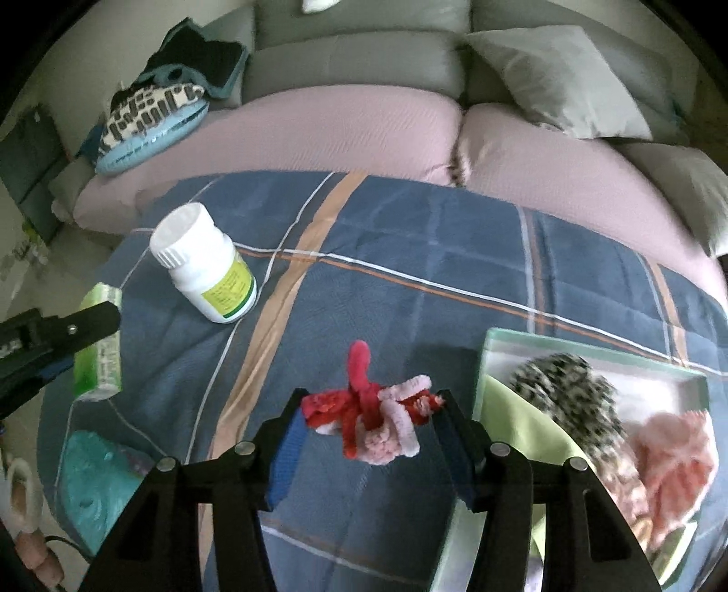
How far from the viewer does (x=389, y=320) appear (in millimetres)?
208

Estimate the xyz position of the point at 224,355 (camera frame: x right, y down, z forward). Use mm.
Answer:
(-117, 28, 205)

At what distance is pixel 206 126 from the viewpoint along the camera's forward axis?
541mm

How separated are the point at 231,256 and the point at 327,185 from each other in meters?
0.168

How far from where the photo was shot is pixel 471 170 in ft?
1.154

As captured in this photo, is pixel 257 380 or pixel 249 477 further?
pixel 257 380

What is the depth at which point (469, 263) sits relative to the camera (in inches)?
9.04

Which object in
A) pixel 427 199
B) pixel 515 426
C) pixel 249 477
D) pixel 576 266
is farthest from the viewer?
pixel 427 199

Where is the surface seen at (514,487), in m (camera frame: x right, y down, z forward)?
(0.037, 0.043, 0.055)

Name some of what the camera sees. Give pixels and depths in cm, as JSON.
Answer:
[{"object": "white pill bottle", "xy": [204, 264], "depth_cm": 16.8}, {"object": "plaid blanket", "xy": [409, 254], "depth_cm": 23.6}, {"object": "sofa", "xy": [364, 122], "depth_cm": 41.7}, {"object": "pale green tray", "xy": [591, 353], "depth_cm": 15.8}, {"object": "speckled scrunchie", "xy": [568, 391], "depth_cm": 14.2}]

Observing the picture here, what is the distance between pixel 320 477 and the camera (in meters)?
0.158

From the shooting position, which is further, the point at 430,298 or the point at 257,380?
the point at 430,298

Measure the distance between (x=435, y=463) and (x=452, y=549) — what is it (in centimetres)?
6.2

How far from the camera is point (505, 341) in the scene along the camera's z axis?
0.171 m

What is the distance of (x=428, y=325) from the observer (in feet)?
0.673

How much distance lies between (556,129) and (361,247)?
0.547 m

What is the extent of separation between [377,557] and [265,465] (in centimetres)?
12.8

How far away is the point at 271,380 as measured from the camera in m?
0.193
